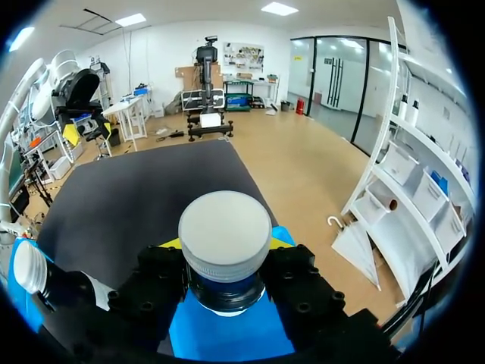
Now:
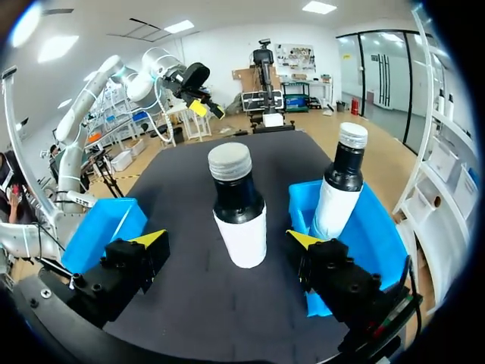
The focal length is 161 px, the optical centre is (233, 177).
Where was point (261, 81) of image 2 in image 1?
[201, 80]
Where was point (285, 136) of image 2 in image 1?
[201, 147]
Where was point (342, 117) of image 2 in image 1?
[286, 117]
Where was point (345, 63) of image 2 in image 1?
[295, 64]
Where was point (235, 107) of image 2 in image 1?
[174, 106]
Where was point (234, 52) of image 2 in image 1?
[180, 48]
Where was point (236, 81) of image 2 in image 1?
[178, 79]
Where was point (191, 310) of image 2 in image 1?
out of view
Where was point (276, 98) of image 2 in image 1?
[216, 98]
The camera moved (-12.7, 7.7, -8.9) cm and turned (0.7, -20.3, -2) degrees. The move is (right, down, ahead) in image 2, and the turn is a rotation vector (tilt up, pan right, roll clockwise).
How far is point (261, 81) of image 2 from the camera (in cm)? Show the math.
In image 1: (201, 80)
Lens distortion: too large to triangulate
Depth ≈ 213.5 cm
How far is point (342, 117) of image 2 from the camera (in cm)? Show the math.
In image 1: (286, 117)
Lens distortion: too large to triangulate
Depth ≈ 286.9 cm
